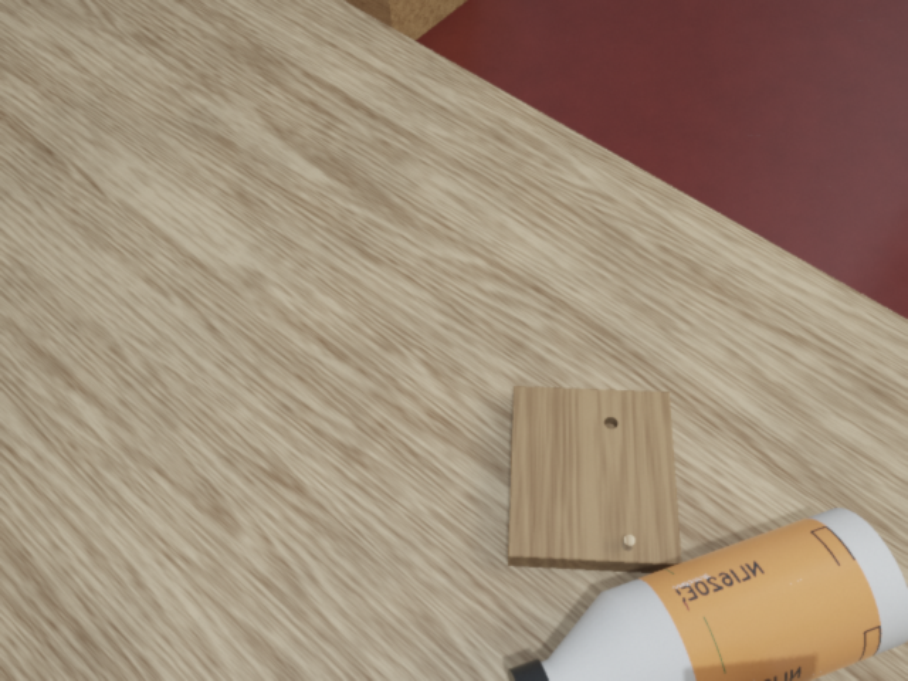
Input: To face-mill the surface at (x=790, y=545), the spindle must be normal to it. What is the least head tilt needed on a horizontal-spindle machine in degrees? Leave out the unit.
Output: 57
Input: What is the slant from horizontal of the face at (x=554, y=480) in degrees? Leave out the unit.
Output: 0
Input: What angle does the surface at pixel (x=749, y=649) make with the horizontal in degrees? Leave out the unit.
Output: 31
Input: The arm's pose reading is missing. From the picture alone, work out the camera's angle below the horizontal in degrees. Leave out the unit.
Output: 57
